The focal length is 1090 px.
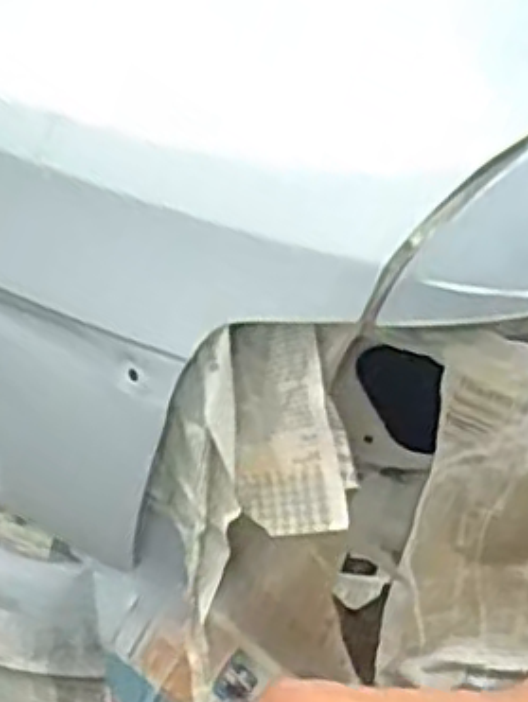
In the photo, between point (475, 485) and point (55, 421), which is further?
point (55, 421)

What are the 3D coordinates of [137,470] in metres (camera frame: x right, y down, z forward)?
(-0.089, 0.084, 0.756)

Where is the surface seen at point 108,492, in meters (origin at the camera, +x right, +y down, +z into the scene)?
(-0.116, 0.106, 0.802)

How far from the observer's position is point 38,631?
1.015m

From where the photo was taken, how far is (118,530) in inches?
32.64

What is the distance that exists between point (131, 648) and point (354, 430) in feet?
1.025

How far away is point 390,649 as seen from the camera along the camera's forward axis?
2.435ft

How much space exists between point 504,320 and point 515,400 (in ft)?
0.188

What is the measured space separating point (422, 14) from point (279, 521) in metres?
0.419

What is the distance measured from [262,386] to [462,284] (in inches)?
5.52

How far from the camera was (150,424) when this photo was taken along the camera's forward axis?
27.80 inches

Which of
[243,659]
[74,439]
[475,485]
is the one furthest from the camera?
[243,659]

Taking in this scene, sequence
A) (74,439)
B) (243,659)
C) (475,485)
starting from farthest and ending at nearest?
(243,659)
(74,439)
(475,485)

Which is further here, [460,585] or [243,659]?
[243,659]

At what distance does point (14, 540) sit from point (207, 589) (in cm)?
31.4

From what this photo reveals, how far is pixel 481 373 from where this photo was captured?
657 mm

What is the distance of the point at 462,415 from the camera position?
2.230 ft

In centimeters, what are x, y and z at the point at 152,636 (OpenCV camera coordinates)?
(-9.6, 24.8, 91.7)

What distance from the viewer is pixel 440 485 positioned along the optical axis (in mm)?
716

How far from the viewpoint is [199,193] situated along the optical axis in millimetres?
623

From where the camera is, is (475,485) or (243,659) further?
(243,659)

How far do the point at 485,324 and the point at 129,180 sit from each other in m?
0.218

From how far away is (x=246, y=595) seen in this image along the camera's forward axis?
2.738 ft
